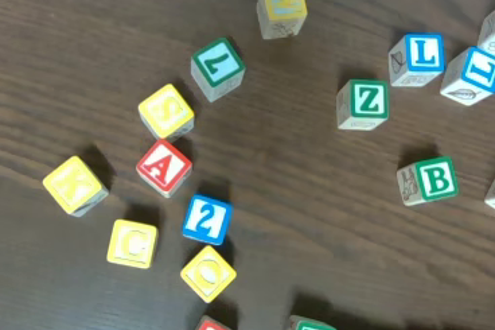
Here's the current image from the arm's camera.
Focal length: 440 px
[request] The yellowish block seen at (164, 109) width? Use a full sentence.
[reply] Side to side, the width of the yellowish block seen at (164, 109) is about 0.033 m.
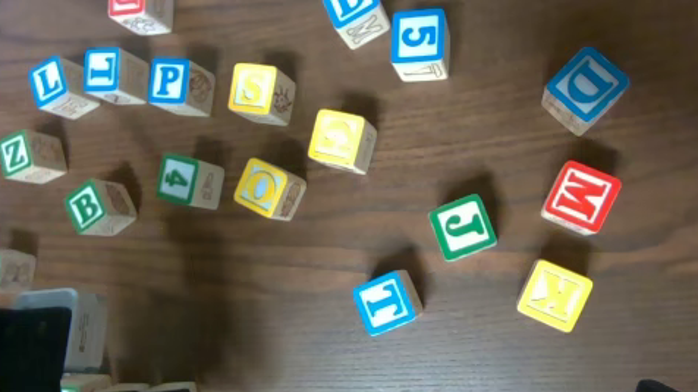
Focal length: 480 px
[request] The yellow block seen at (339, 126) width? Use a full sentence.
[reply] Side to side, the width of the yellow block seen at (339, 126) is about 0.029 m.
